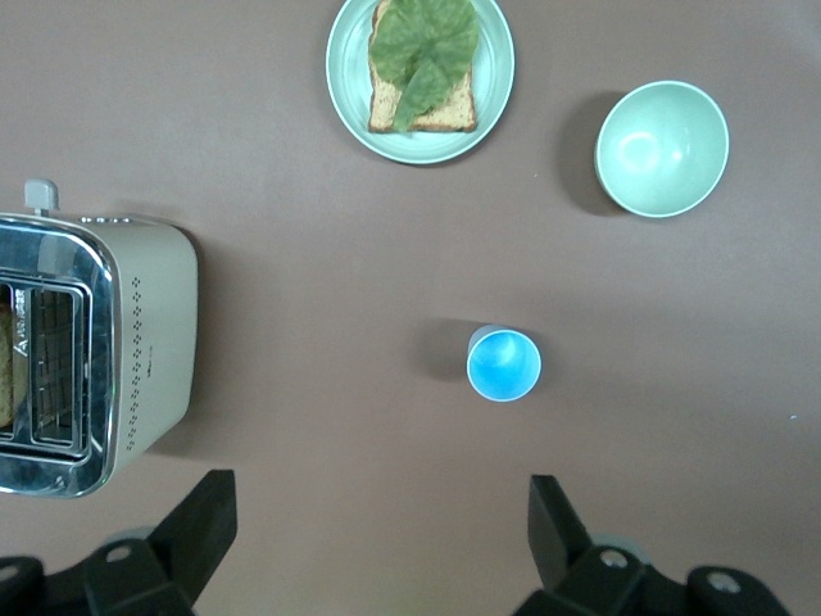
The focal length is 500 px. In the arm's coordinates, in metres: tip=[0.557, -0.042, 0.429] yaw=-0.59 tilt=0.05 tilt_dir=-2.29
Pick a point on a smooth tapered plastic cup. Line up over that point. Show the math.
Smooth tapered plastic cup: at (503, 358)
Spot straight below the gripper: (408, 315)
Error right in the picture ≈ 0.111 m
Error up in the picture ≈ -0.051 m
Picture right, in the arm's axes = (cos(yaw), sin(yaw)) = (cos(-0.59), sin(-0.59)) = (0.831, -0.556)
Picture up, in the arm's axes = (-sin(yaw), cos(yaw)) = (0.556, 0.831)
Move = error right × picture right + error up × picture up = 0.111 × (0.831, -0.556) + (-0.051) × (0.556, 0.831) = (0.064, -0.104) m
Target = tip + move = (0.557, -0.042) + (0.064, -0.104) = (0.621, -0.146) m
Length of the move = √(0.064² + (-0.104)²) = 0.122 m
Lined up before the move (within 0.02 m)? 0.122 ≥ 0.02, so no
